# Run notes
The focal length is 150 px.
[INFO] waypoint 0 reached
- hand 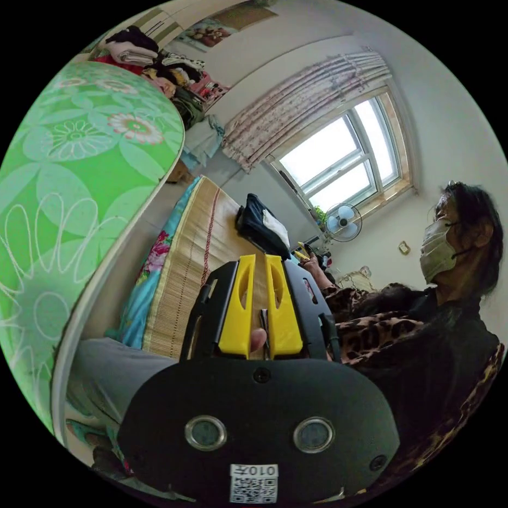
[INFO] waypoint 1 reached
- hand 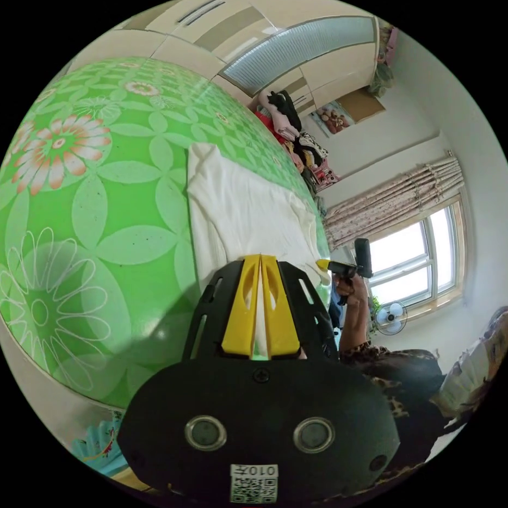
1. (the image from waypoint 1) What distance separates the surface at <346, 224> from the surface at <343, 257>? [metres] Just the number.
0.56
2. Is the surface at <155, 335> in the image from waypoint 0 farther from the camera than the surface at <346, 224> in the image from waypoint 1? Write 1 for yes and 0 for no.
0
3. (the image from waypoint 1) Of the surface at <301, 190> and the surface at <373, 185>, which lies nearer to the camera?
surface at <301, 190>
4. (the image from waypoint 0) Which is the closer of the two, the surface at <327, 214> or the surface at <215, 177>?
surface at <215, 177>
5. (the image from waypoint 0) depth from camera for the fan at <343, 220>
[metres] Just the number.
1.77
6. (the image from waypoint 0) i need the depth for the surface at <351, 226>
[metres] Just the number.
1.77
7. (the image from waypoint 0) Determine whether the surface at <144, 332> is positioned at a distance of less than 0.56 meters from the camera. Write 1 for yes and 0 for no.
1
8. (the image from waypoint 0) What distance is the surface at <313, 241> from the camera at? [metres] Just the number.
2.29
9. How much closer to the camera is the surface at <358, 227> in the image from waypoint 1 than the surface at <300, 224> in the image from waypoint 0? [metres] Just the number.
0.65
